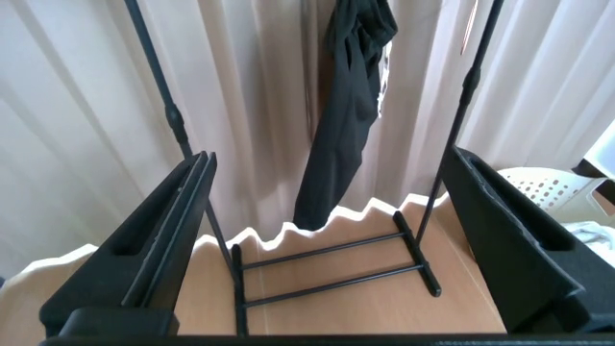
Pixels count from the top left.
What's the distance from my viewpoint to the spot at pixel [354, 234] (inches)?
58.5in.
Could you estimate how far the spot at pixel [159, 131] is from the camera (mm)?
1016mm.
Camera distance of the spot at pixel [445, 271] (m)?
1.308m.
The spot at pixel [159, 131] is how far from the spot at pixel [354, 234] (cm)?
94.2cm.
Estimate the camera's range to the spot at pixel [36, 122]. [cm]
94.5cm.
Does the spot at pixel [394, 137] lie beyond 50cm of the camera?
Yes.
